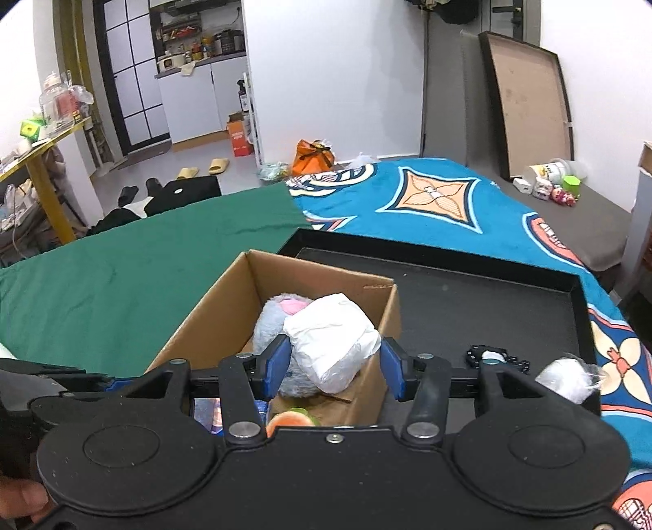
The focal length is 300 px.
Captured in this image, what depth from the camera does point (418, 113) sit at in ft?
5.042

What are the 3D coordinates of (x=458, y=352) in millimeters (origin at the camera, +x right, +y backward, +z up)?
(133, -298, -91)

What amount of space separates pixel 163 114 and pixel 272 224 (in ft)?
9.694

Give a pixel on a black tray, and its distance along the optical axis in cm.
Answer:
(488, 301), 34.3 cm

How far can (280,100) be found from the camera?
1313 mm

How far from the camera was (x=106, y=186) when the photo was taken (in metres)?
2.089

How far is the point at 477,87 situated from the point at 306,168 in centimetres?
91.8

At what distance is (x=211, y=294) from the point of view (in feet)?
0.808

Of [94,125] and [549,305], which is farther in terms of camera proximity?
[94,125]

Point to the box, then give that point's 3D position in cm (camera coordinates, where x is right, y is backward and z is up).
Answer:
(195, 326), at (-11.6, -23.1, -4.9)

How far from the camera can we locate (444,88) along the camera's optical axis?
4.194ft

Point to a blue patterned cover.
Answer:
(440, 204)

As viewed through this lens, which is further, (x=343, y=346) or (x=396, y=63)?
(x=396, y=63)

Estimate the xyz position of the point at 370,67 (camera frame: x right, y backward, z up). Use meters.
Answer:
(0.181, -1.301, 1.023)

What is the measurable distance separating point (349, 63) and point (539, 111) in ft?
3.218

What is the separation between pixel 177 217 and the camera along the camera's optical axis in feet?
1.853

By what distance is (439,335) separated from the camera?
0.318 metres

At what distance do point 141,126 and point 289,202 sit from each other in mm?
3045

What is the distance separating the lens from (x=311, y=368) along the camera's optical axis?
12.8 cm

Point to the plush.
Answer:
[271,330]

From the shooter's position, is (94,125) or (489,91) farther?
(94,125)
